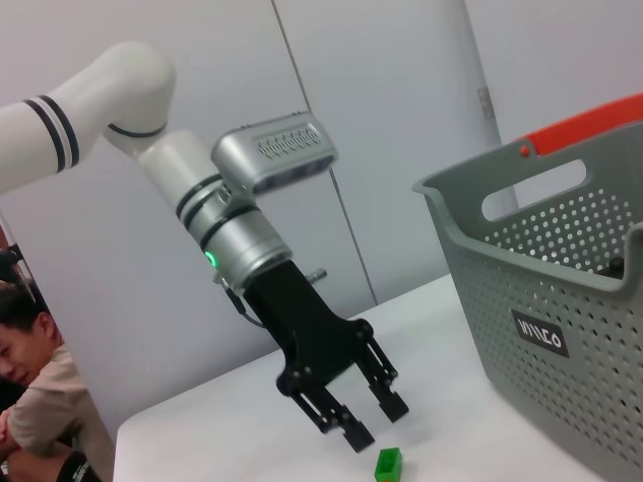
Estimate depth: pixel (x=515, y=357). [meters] 0.456
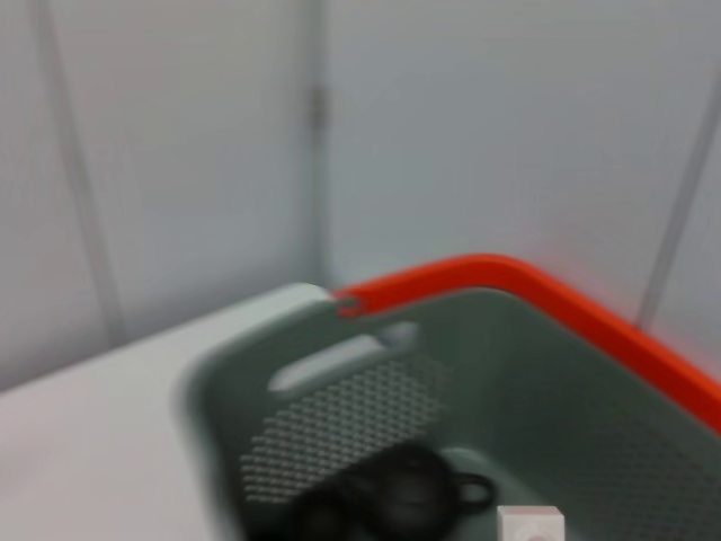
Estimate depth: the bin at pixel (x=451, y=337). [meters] 0.516
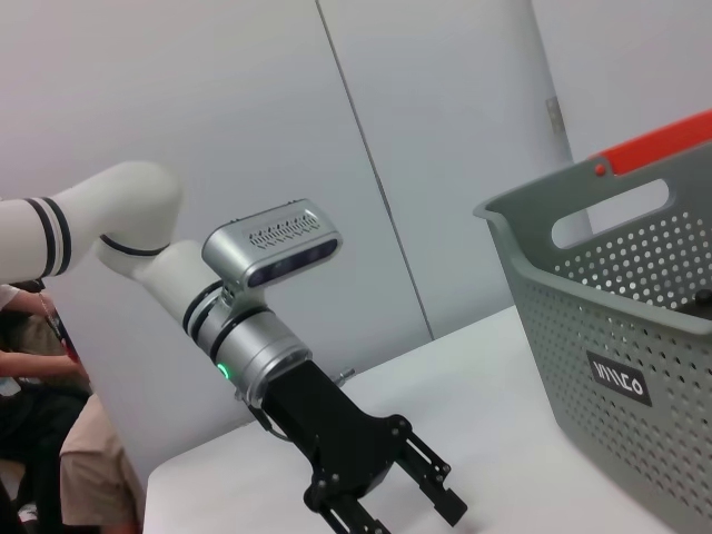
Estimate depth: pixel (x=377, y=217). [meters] 0.846
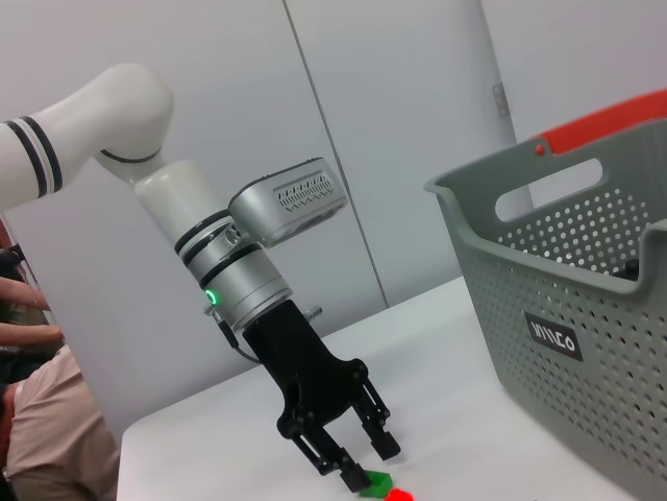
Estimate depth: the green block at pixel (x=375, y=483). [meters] 0.485
